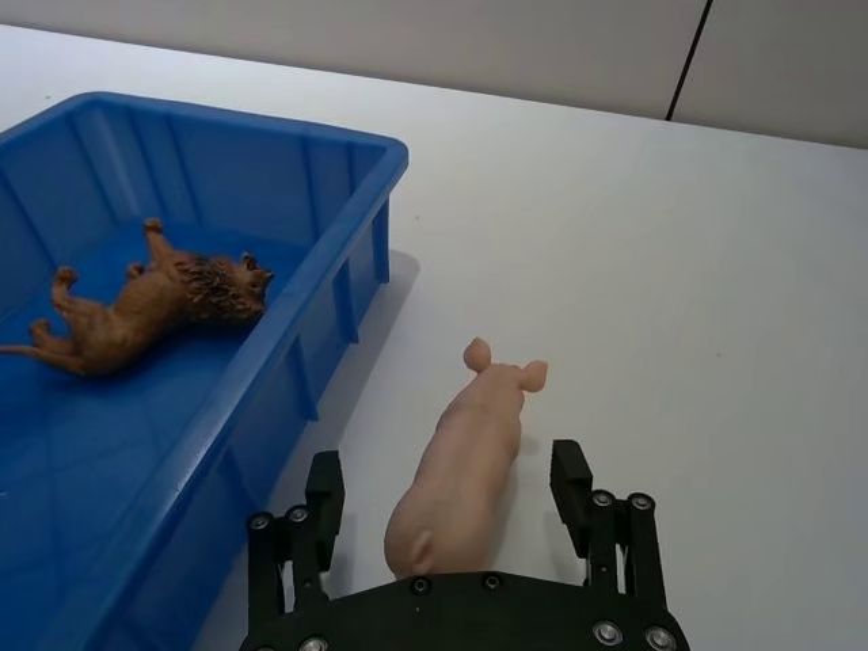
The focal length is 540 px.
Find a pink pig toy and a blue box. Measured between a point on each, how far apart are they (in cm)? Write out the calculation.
Pink pig toy: pixel (467, 446), depth: about 17.3 cm
Blue box: pixel (231, 114), depth: about 26.5 cm
Difference across the image: about 18.3 cm
Depth difference = 26.5 - 17.3 = 9.2 cm
Straight-line distance = sqrt(difference across the image^2 + depth difference^2) = sqrt(18.3^2 + 9.2^2) = 20.5 cm
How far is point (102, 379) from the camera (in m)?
0.237
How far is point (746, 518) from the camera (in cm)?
21.3
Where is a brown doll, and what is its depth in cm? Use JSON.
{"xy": [143, 308], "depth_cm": 23.6}
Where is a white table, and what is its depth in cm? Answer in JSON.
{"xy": [705, 273], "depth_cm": 32.1}
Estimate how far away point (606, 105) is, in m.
0.473
